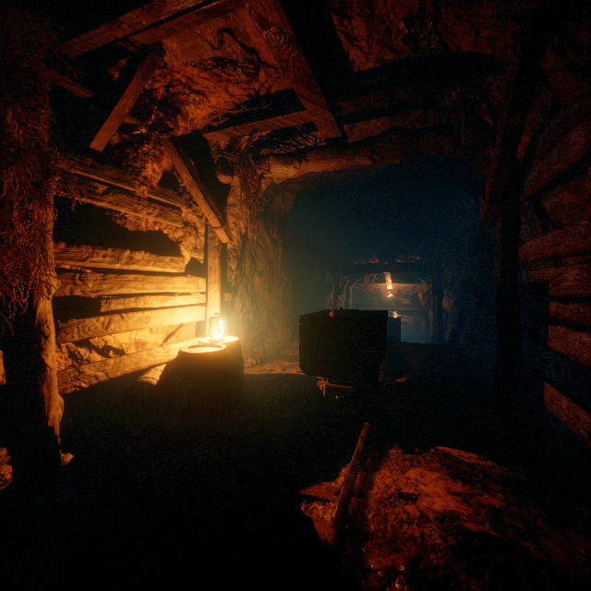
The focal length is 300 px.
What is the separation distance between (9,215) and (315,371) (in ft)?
10.9

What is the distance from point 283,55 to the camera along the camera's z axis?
2742mm

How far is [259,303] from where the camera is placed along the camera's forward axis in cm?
779

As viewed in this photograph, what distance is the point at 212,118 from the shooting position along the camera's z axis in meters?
4.29

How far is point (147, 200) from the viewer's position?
157 inches

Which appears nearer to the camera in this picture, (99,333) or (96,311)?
(99,333)

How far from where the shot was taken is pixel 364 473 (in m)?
2.83

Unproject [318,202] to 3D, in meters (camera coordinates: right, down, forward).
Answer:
(0.76, -3.13, 9.98)

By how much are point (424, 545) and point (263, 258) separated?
646cm

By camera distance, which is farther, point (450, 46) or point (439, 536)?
point (450, 46)

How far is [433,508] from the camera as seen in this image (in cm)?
229

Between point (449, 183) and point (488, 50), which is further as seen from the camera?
point (449, 183)

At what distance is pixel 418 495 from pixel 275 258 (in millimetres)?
6567

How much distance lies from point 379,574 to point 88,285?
3.65m

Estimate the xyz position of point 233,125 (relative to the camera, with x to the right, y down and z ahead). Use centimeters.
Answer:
(-89, -243, 421)

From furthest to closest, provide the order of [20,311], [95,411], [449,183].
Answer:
[449,183] > [95,411] > [20,311]

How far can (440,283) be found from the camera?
1180 centimetres

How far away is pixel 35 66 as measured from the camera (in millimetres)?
2230

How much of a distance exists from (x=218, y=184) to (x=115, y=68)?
1.99m

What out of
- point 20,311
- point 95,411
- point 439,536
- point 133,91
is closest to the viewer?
point 439,536

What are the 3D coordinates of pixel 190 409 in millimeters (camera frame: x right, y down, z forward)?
(-1275, 1388, 3596)

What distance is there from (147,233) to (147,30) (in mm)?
2253

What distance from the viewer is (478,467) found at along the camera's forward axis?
301cm
